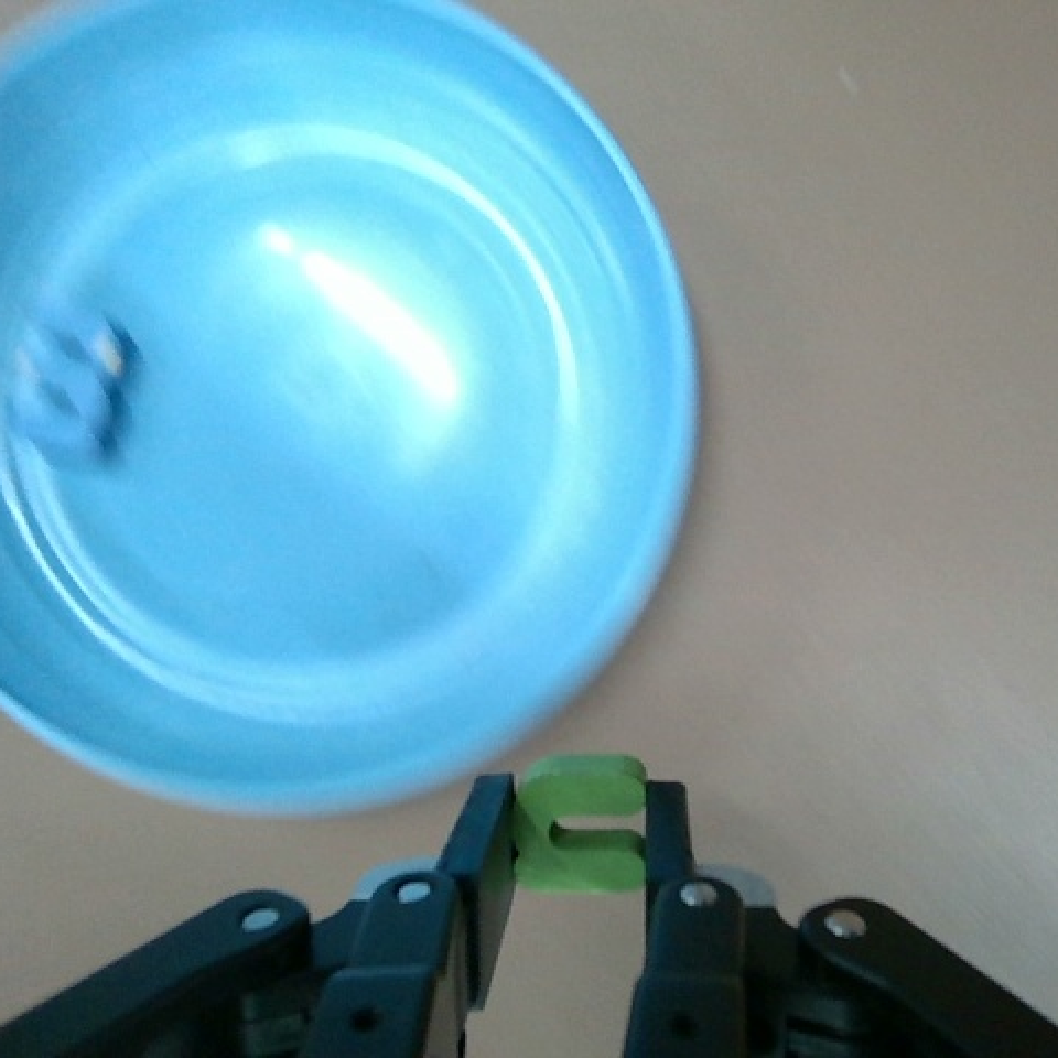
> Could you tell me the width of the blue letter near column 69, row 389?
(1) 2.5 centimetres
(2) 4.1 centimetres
(1) 2.5 centimetres
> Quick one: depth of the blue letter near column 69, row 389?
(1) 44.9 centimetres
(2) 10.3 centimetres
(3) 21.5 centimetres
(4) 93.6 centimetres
(3) 21.5 centimetres
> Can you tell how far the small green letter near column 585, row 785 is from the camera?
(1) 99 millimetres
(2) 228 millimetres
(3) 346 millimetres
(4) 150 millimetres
(4) 150 millimetres
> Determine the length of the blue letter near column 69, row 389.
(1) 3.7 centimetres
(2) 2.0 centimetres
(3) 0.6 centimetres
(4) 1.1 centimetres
(1) 3.7 centimetres
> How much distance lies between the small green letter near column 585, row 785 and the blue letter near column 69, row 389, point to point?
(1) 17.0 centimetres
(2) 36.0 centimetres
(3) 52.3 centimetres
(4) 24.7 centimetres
(1) 17.0 centimetres
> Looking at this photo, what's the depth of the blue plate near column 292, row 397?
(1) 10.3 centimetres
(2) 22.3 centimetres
(2) 22.3 centimetres
